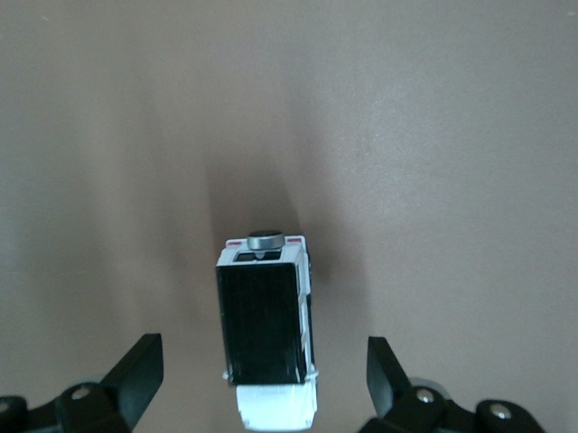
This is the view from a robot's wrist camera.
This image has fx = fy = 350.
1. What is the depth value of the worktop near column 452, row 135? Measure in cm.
20.8
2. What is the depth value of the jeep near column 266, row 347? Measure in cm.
16.8
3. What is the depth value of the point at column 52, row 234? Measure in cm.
23.8
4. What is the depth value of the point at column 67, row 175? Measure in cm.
23.1
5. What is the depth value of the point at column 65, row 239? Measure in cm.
23.8
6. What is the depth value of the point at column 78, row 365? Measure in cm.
25.2
